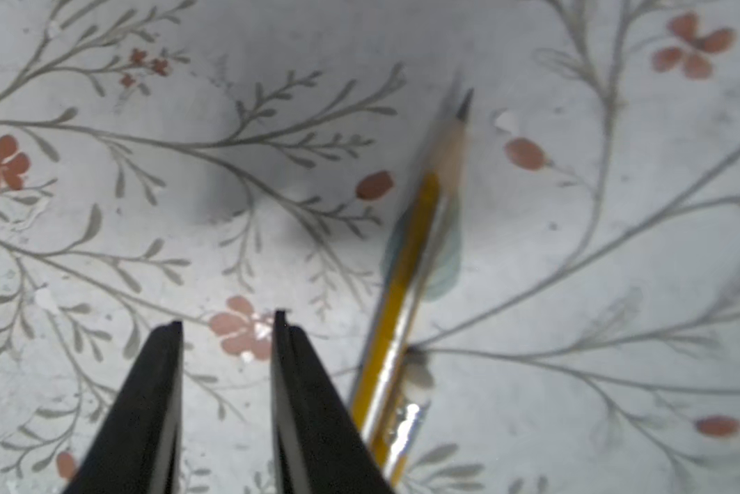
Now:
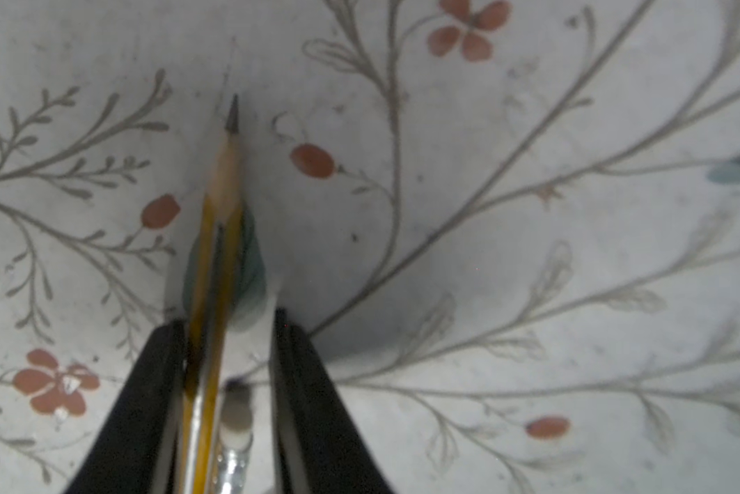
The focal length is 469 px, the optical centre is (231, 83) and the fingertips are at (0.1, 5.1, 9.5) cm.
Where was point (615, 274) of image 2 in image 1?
out of view
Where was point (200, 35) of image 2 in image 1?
[439, 36]
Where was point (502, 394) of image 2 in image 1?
[676, 388]
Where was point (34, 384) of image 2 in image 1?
[228, 327]
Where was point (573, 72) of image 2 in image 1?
out of view
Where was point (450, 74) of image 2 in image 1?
[669, 89]
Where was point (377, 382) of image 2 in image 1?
[553, 363]
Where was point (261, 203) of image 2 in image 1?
[470, 187]
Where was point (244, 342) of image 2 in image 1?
[431, 311]
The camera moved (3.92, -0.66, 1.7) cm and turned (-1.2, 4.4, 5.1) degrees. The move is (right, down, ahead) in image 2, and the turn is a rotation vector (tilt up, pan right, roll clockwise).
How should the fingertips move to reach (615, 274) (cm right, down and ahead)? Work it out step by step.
Same point in image 1: out of view, so can't triangulate
Depth by eye ≈ 8.3 cm
Right of the camera ≈ 6.9 cm
Down from the camera ≈ 3.2 cm
From the fingertips = (right, down, depth) - fingertips = (6.9, 3.2, 8.3) - (0.1, 5.1, 9.5) = (6.8, -1.9, -1.2) cm
Would the fingertips close on that exact spot? no
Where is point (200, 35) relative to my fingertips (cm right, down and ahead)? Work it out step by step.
Same point in image 1: (439, 36)
Lens distortion: small
With the camera's turn undone = (439, 36) rotated by (1.2, -4.4, -5.1) degrees = (393, 11)
Shift in x = 393 - 200 = 193 px
Pixels from centre = 393 - 231 = 162 px
Depth = (focal length * move right - pixels from centre * move ahead) / shift = (469 * 3.92 - 162 * 1.7) / 193 = (1838.48 - 275.4) / 193 = 1563.08 / 193 = 8.1 cm
Right of the camera = (x - centre x) * depth / focal length = (200 - 231) * 8.1 / 469 = -0.5 cm
Down from the camera = (y - centre y) * depth / focal length = (35 - 83) * 8.1 / 469 = -0.8 cm
From the fingertips = (right, down, depth) - fingertips = (-0.5, -0.8, 8.1) - (0.1, 5.1, 9.5) = (-0.6, -5.9, -1.4) cm
Would the fingertips close on that exact spot? no
